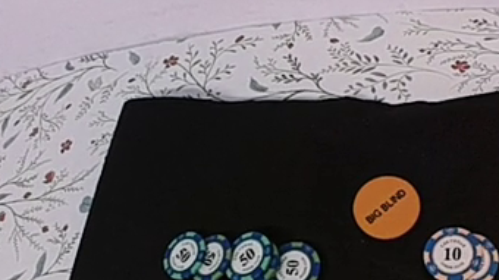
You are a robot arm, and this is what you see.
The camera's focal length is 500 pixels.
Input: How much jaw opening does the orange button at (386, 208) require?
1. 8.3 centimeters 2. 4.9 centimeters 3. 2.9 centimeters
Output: 2.
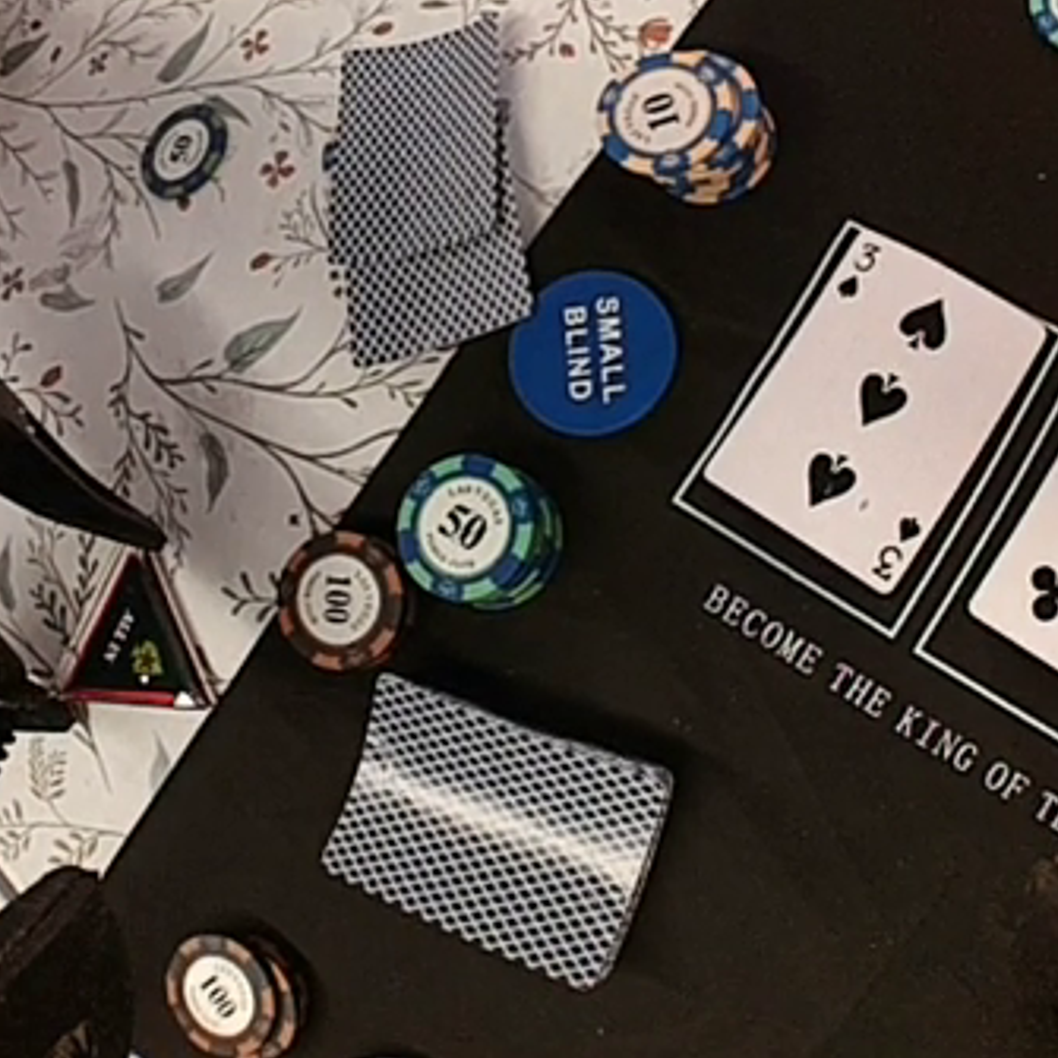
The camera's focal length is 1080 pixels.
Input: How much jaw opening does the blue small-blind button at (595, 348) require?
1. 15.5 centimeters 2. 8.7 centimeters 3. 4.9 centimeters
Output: 3.
